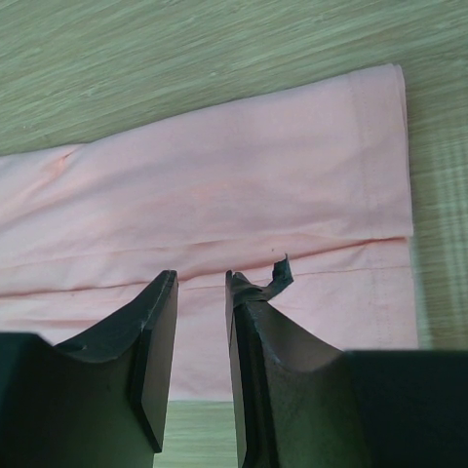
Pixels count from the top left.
left or right to line up w/ the pink cloth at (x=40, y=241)? Left.
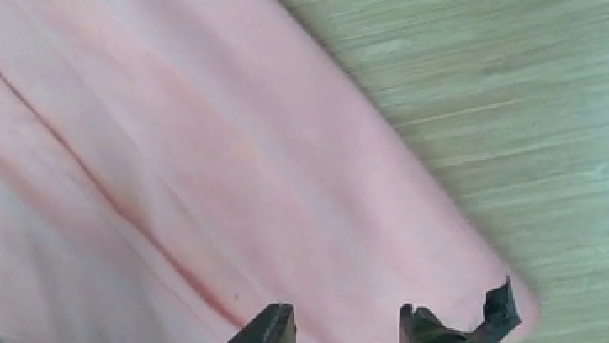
left or right to line up w/ the pink cloth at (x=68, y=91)? Left.
